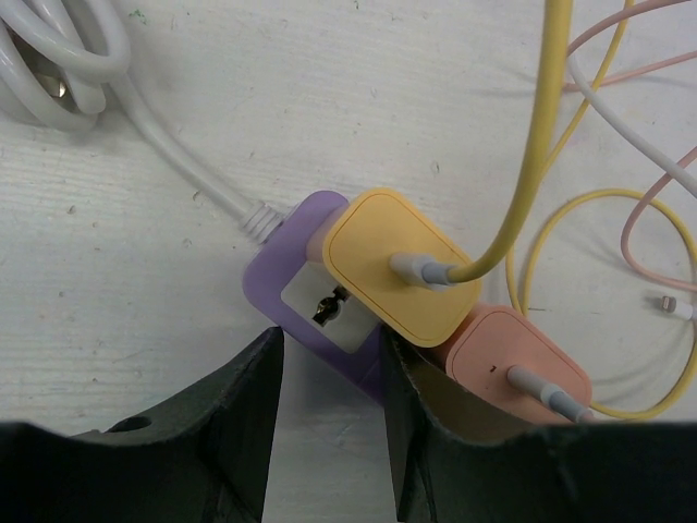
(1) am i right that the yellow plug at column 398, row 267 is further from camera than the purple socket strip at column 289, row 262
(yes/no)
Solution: no
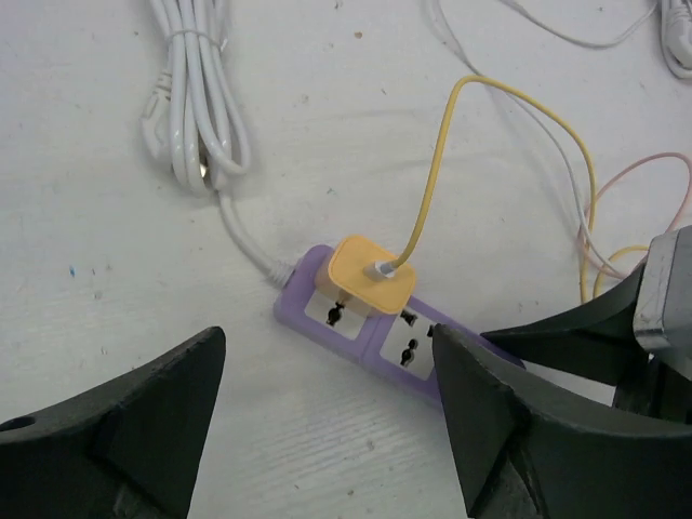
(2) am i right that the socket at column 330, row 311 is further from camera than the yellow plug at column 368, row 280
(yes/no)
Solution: yes
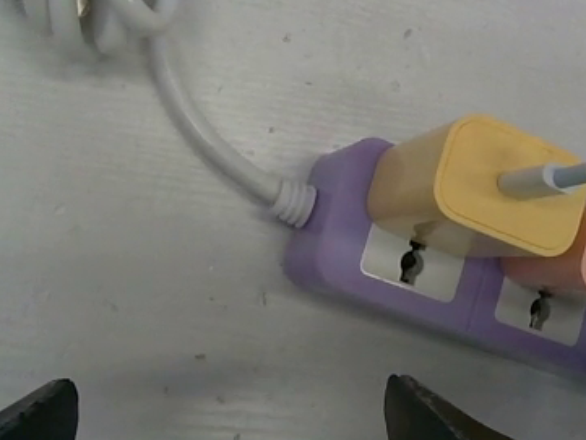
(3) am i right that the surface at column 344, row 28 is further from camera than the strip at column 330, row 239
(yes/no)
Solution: yes
